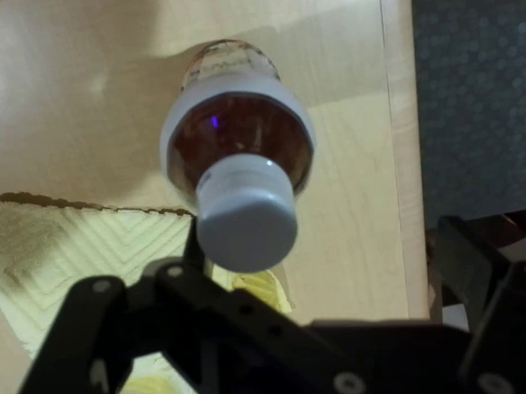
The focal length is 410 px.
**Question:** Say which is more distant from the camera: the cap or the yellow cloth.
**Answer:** yellow cloth

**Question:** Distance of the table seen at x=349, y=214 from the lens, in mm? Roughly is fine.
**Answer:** 369

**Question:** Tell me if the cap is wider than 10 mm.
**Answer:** yes

